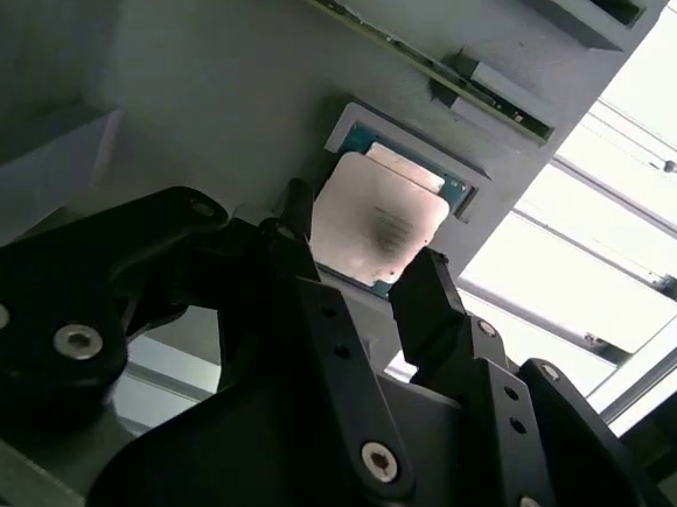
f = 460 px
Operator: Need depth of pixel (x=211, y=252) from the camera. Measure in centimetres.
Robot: approx. 10.3 cm
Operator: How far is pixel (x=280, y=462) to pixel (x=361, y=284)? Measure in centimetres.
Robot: approx. 11.6 cm
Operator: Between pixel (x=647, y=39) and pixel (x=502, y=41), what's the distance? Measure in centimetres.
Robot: approx. 5.1 cm
